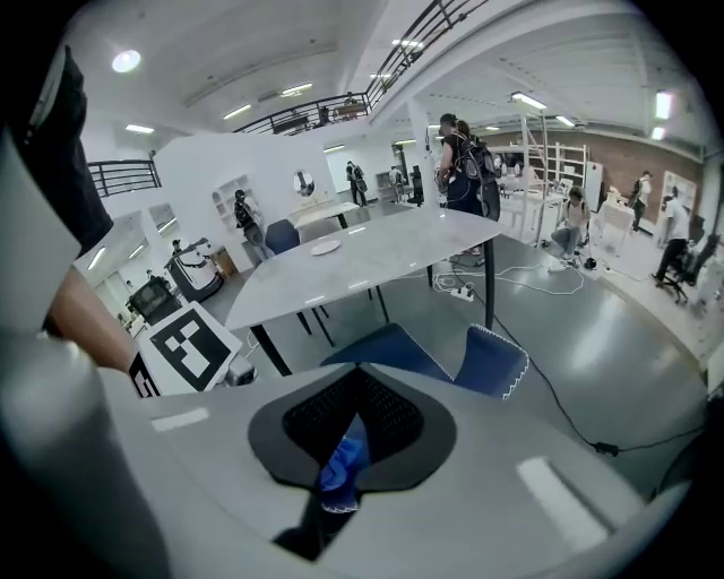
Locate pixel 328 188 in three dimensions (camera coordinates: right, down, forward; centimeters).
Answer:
(-69.0, -209.0, 339.9)

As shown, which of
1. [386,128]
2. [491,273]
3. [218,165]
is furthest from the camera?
[386,128]

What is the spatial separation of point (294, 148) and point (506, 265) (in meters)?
4.109

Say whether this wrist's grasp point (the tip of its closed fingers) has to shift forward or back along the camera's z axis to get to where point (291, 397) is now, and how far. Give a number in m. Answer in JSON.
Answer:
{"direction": "back", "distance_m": 0.042}

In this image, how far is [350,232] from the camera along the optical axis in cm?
90.3

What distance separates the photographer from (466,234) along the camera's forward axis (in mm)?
553

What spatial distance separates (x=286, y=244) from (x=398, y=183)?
152.23 inches

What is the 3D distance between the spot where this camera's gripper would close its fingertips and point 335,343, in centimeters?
117.5

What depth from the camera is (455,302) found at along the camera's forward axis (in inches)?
47.47

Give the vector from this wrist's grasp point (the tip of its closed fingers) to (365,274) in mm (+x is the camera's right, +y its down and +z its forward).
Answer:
(24, -83, 401)

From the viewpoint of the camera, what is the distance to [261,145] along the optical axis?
2.585 metres

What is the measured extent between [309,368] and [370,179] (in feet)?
16.502

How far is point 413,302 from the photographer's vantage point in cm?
132.5

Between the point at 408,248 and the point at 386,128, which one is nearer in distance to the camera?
the point at 408,248

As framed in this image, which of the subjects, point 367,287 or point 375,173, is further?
point 375,173

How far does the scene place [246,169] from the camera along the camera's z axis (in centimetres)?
267.2

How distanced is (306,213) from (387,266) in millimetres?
3508

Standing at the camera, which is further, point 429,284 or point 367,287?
point 429,284

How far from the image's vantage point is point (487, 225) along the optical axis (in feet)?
1.890

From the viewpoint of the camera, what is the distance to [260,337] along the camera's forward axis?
1.842ft

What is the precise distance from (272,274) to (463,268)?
160.9cm

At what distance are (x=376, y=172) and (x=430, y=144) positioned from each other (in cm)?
216.2

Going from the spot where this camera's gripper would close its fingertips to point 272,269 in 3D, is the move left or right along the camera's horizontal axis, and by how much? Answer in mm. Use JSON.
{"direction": "left", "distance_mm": 420}

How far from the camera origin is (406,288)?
148.4cm

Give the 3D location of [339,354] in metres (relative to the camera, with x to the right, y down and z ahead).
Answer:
(-0.083, 0.288, 0.664)

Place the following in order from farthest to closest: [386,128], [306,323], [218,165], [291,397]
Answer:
[386,128] → [218,165] → [306,323] → [291,397]

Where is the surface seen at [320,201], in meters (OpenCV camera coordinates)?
(-0.860, -1.787, 3.443)
